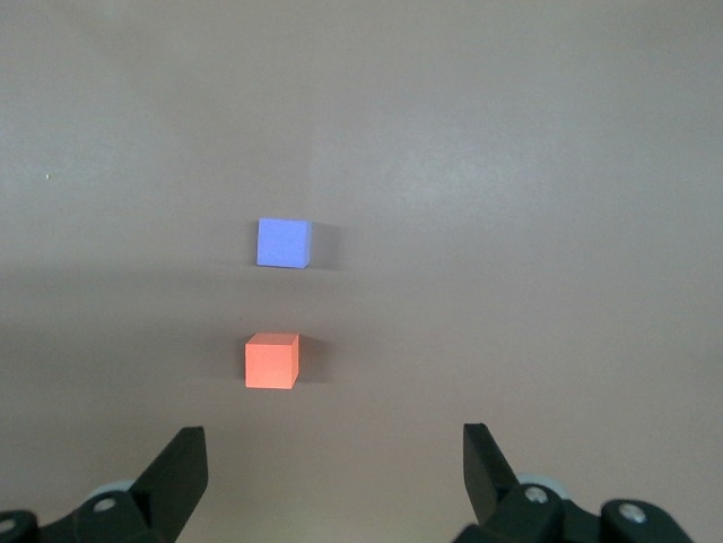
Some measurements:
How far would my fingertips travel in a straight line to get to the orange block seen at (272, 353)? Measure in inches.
I'd put it at 17.1 inches.
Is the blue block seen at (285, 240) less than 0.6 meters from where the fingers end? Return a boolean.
true
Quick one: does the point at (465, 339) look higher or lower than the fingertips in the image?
The point at (465, 339) is higher in the image.
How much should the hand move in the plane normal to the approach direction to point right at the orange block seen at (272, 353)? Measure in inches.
Move 4.2 inches left and 3.7 inches down.
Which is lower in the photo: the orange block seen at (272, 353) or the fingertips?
The fingertips are lower in the photo.
